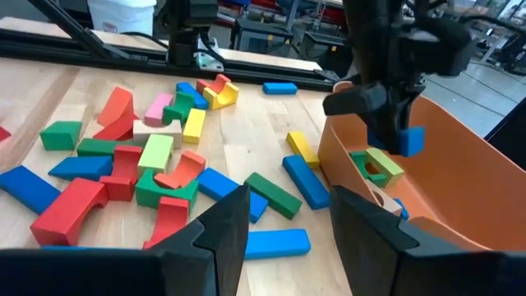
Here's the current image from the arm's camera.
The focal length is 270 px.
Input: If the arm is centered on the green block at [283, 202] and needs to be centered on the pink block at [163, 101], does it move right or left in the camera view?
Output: left
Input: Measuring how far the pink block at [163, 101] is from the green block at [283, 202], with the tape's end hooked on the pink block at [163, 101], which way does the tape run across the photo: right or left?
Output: right
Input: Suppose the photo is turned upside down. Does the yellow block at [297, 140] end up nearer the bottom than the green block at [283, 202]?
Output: yes
